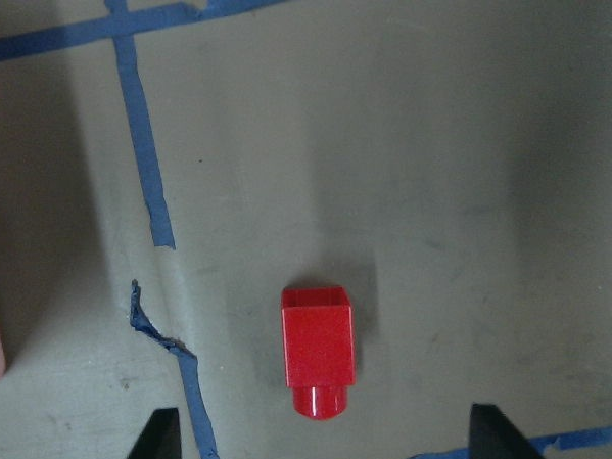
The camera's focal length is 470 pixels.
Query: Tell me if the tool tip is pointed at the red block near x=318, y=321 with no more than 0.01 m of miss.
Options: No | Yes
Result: No
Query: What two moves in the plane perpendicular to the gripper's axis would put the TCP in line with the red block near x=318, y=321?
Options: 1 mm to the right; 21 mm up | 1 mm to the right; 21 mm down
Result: 1 mm to the right; 21 mm up
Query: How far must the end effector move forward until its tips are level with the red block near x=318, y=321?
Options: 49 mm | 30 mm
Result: 49 mm
